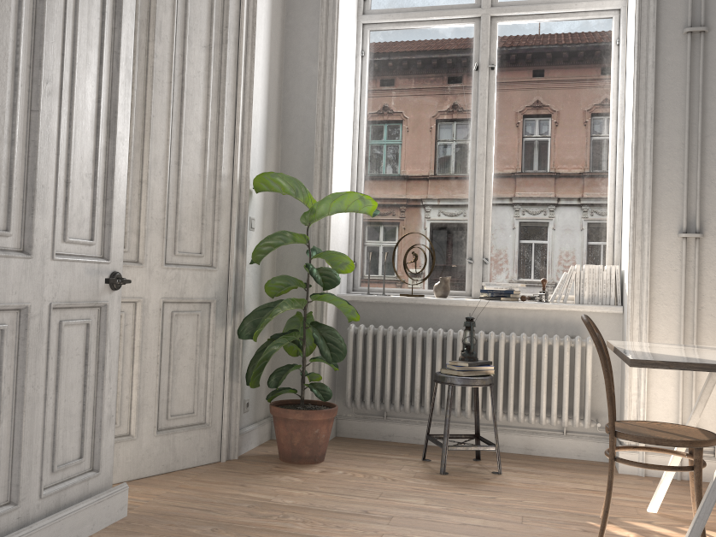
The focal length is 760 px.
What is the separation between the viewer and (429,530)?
10.4 feet

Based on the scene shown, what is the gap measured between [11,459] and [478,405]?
272 centimetres

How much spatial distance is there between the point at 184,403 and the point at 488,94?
9.24 ft

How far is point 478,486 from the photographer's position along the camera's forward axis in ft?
12.9

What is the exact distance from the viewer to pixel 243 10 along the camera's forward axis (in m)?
4.24

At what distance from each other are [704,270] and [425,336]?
164 cm

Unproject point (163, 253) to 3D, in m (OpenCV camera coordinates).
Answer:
(-0.99, -0.08, 3.84)

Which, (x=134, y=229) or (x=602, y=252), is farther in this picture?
(x=602, y=252)

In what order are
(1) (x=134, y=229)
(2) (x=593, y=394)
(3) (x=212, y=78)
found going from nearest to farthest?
(1) (x=134, y=229) → (3) (x=212, y=78) → (2) (x=593, y=394)

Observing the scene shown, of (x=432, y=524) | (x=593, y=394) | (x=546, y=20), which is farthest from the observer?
(x=546, y=20)

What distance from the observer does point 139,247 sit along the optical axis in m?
3.75

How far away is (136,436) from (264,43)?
7.96 feet

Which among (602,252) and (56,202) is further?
(602,252)

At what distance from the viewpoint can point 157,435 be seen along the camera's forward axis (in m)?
3.83

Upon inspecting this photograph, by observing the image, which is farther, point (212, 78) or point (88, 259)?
point (212, 78)

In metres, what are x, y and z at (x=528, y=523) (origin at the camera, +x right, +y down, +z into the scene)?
(0.74, 1.11, 3.34)

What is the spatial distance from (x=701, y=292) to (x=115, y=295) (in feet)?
10.3

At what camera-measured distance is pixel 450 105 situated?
17.0 feet

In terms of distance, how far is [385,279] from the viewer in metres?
5.25

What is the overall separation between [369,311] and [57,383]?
8.35 ft

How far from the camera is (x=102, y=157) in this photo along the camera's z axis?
3020 millimetres

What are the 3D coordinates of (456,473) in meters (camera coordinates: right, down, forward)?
(0.54, 1.12, 4.18)

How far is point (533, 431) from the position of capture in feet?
15.6
